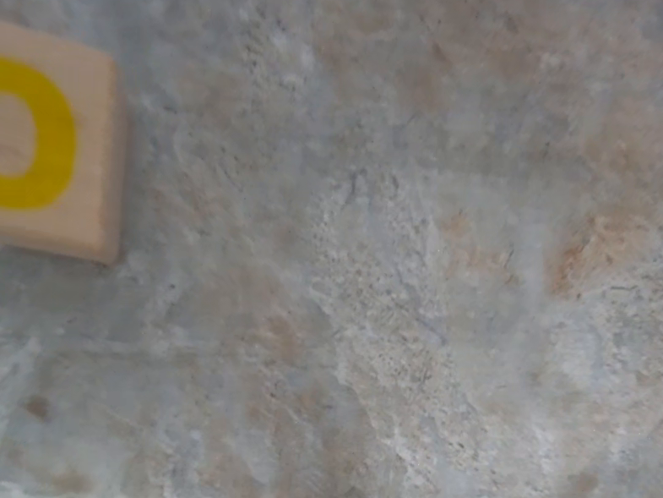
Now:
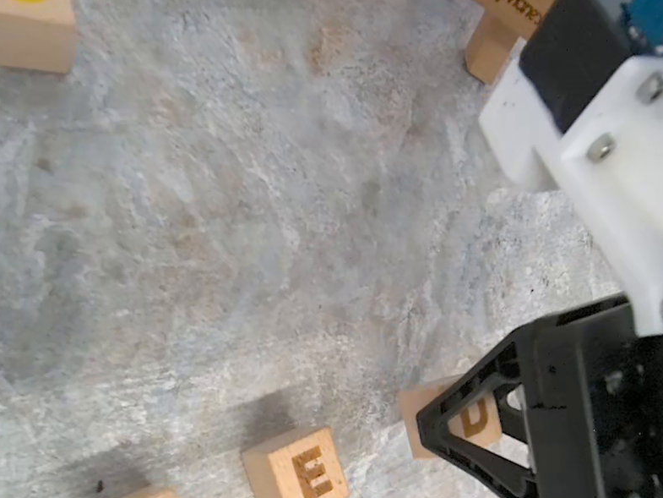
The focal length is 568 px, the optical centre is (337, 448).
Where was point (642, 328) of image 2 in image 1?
moved
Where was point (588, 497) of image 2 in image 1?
moved
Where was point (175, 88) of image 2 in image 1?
[299, 299]
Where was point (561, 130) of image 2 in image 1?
moved
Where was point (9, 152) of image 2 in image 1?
out of view
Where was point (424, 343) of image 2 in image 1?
out of view
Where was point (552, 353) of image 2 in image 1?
moved
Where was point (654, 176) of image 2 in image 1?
out of view
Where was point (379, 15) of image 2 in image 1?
out of view
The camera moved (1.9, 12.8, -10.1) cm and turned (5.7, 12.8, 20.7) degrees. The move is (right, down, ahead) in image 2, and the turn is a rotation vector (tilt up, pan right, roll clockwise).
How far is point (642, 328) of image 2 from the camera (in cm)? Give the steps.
Match in image 1: it moved, so can't triangulate
Depth by eye ≈ 15.6 cm
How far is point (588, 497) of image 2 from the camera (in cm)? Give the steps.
Match in image 1: it moved, so can't triangulate
Depth by eye ≈ 15.3 cm
